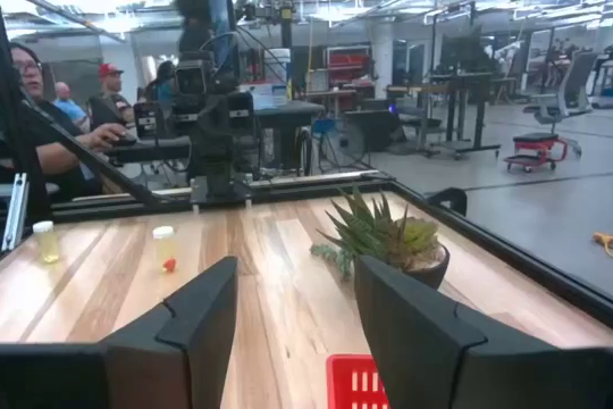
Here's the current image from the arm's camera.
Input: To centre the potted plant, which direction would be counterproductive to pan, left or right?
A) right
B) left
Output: B
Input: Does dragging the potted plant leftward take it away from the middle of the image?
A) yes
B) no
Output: B
